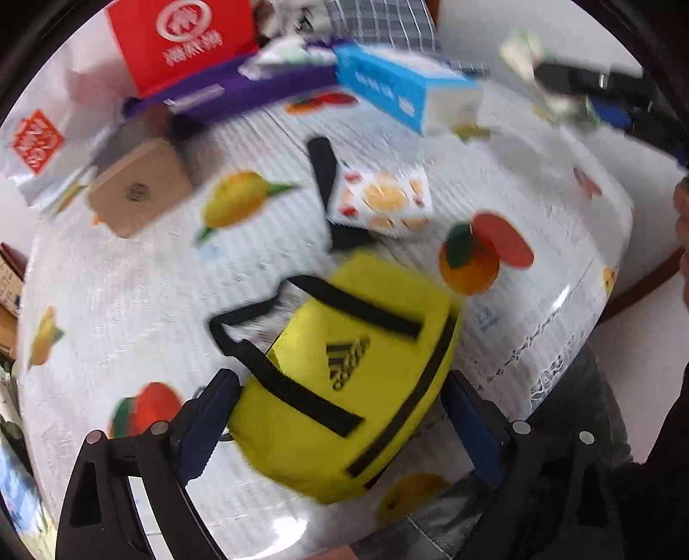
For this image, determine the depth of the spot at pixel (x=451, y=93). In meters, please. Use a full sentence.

Along the camera's viewing axis, the spot at pixel (x=451, y=93) is 0.168 m out.

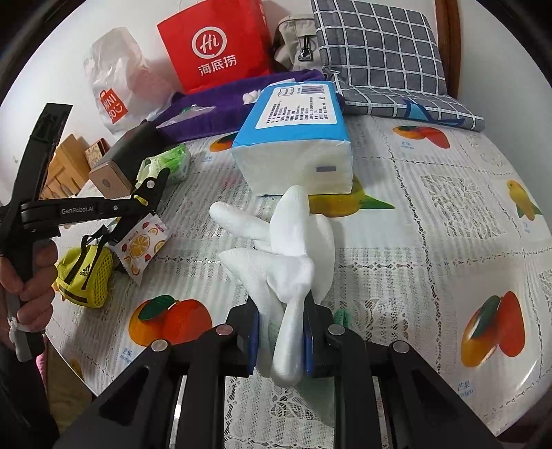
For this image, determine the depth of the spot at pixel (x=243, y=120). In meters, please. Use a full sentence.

Along the camera's viewing axis, the spot at pixel (x=243, y=120) is 0.271 m out.

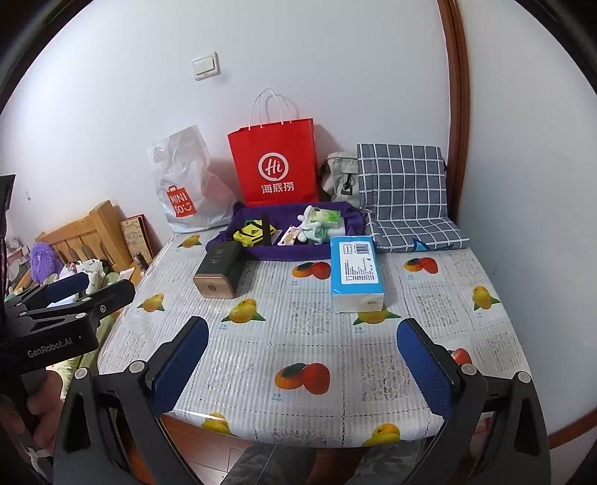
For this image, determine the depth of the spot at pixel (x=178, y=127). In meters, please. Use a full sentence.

Along the camera's viewing axis, the spot at pixel (x=178, y=127) is 0.628 m out.

